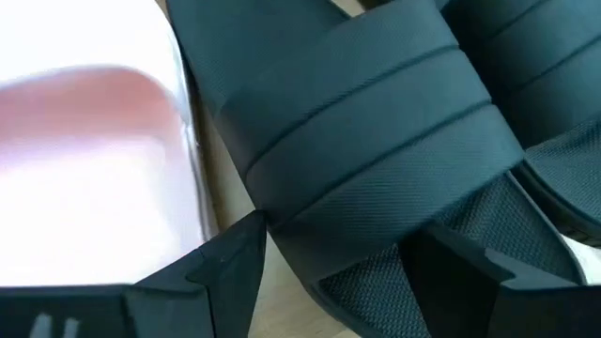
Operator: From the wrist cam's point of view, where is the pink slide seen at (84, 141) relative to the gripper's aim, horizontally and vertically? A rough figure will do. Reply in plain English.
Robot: Pointing the fingers straight at the pink slide seen at (84, 141) calls for a shift of 4 inches to the left and 1 inch up.
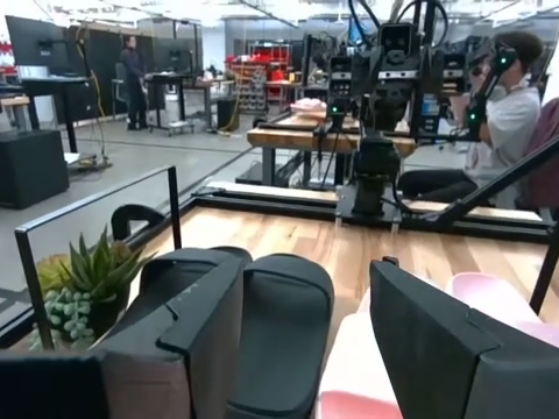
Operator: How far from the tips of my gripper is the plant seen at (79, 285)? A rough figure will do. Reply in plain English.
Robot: From the fingertips, the distance to the plant seen at (79, 285) comes to 14 inches.
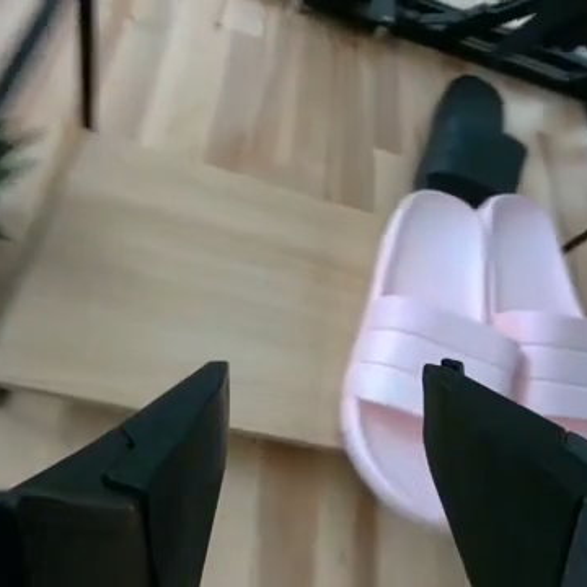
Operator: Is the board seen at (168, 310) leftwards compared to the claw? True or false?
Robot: True.
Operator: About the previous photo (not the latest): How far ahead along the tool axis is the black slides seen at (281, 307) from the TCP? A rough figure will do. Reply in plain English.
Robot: The gripper's remaining advance to be level with the black slides seen at (281, 307) is 8 inches.
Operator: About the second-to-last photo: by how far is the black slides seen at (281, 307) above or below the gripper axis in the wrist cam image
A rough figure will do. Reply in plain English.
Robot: To bring the jaws onto the black slides seen at (281, 307) vertically in the wrist view, the gripper should travel 6 inches down.
